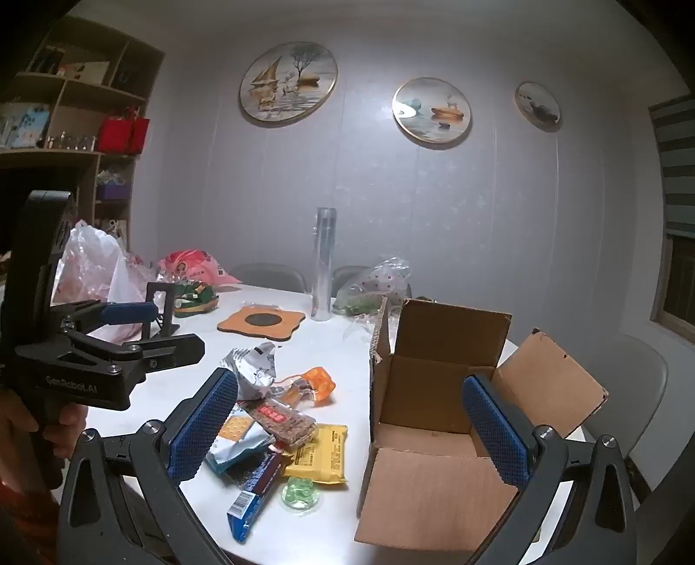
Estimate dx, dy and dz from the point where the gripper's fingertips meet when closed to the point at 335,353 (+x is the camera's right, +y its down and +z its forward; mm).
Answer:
(-23, 81, 413)

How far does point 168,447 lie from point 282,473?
21.9cm

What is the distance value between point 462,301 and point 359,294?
0.793 metres

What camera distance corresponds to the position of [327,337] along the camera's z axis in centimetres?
61.3

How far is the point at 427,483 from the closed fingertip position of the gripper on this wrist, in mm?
99

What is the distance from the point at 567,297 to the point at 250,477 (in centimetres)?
162.8

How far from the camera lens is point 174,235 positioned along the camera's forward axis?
4.766 feet

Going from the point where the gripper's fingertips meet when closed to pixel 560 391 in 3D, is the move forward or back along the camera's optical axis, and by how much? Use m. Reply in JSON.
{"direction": "forward", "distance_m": 0.036}

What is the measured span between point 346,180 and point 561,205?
1167 millimetres

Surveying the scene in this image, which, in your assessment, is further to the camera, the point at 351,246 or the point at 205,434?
the point at 351,246

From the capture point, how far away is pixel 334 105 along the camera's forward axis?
1119 millimetres

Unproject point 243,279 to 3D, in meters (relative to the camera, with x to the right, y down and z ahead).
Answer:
(-0.468, -0.076, 1.146)

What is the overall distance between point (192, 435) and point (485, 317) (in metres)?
0.288

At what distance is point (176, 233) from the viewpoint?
144.7 centimetres

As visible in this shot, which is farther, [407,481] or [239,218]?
[239,218]

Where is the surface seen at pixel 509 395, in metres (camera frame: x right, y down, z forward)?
(0.174, 0.105, 0.233)

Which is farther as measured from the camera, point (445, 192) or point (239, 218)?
point (239, 218)

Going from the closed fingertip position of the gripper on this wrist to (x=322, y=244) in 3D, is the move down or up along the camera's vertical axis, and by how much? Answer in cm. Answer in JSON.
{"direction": "up", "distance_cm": 16.8}

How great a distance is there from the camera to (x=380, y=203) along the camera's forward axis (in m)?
1.225

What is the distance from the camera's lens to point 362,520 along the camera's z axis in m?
0.121

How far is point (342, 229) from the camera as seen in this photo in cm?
128.7

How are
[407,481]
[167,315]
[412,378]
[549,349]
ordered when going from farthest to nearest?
[167,315]
[412,378]
[549,349]
[407,481]

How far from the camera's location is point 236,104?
1.178 m

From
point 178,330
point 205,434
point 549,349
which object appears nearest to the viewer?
point 205,434

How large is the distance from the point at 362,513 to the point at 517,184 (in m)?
1.440

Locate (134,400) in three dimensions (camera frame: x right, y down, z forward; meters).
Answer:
(-0.321, 0.157, 0.286)

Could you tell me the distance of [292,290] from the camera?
115.6 cm
